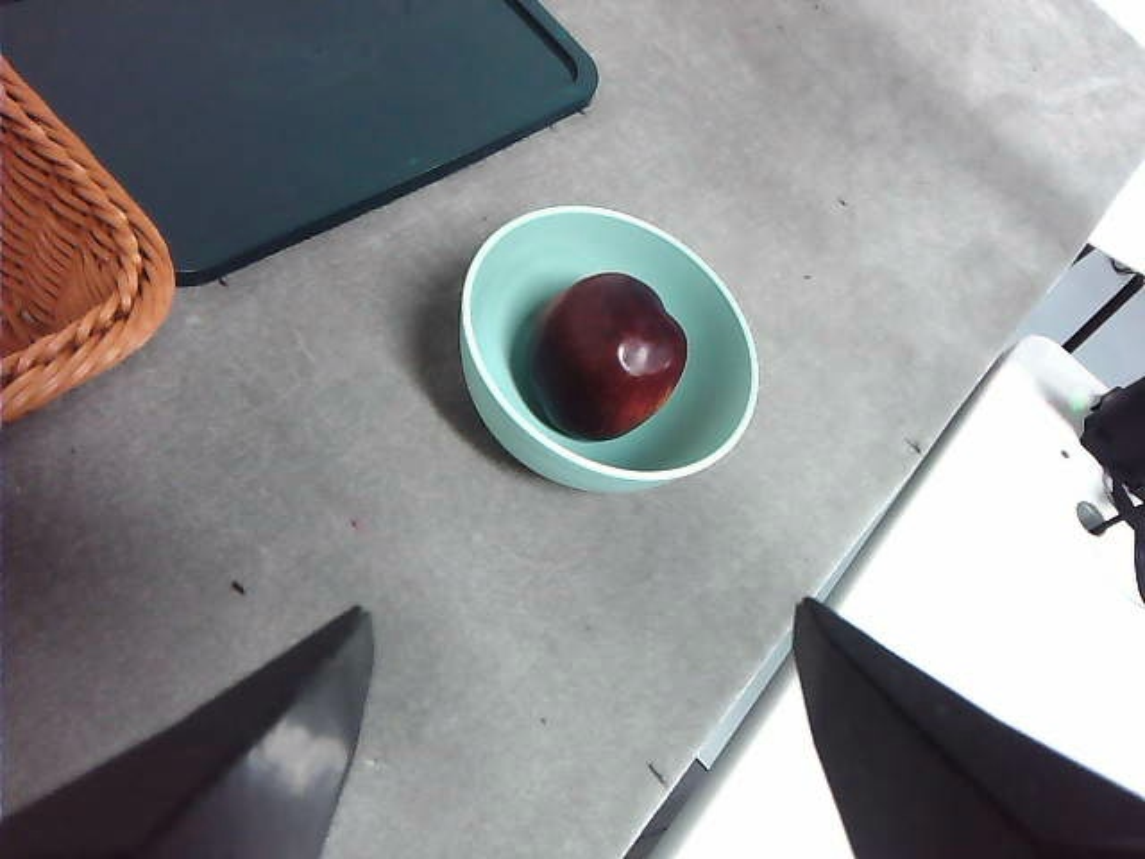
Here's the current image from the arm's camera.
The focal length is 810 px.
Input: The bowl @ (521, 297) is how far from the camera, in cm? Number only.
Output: 35.1
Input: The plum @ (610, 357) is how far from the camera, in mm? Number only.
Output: 307
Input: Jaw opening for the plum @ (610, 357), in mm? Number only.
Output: 58
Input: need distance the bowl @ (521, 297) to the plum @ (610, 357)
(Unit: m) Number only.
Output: 0.065
